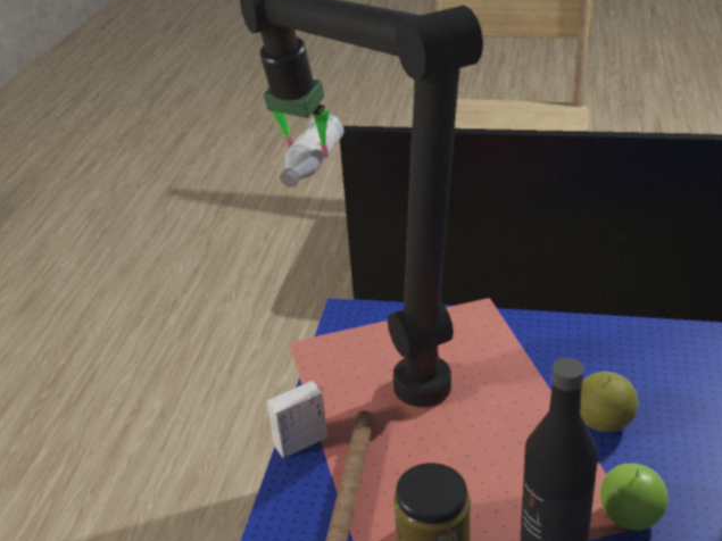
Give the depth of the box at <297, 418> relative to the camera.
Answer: ~121.1cm
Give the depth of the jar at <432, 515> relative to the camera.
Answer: ~102.1cm
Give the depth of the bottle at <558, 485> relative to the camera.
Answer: ~94.5cm
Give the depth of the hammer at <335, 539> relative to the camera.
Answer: ~108.8cm
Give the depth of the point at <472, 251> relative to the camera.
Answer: ~167.6cm
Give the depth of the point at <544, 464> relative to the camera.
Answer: ~94.2cm
